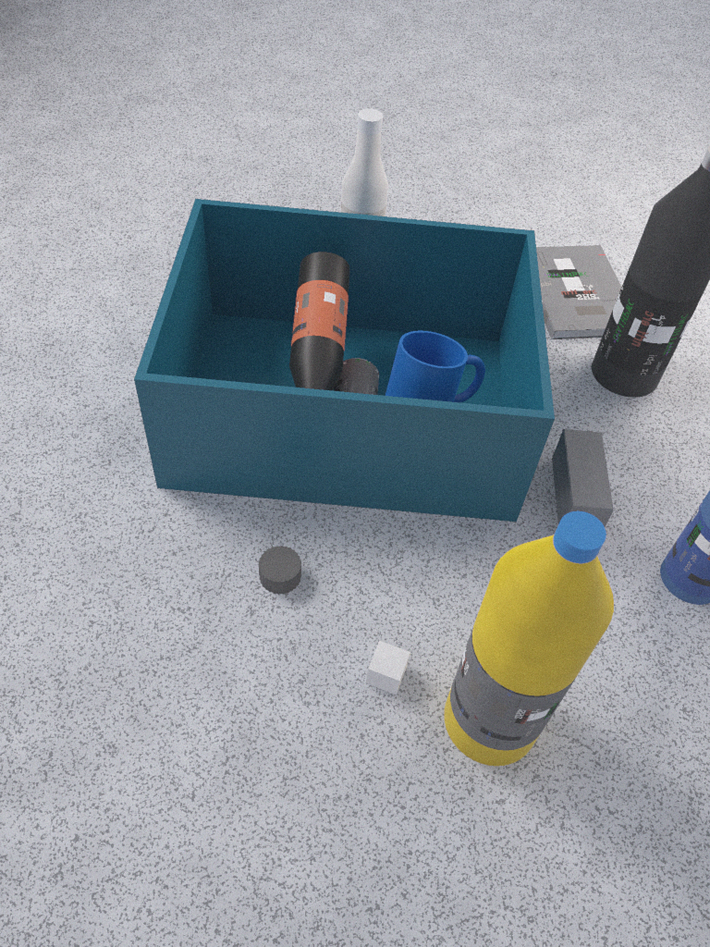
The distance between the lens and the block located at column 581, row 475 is 88.5 centimetres.
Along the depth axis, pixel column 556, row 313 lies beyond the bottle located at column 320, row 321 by 19.9 centimetres.
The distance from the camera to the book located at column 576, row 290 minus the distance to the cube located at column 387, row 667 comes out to 38.5 centimetres.
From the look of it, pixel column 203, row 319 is 103.3 centimetres from the camera.
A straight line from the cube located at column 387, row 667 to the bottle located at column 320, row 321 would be 38.6 centimetres long.
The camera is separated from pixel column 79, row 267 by 113.6 centimetres.
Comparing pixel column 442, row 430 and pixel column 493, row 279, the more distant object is pixel column 493, row 279.
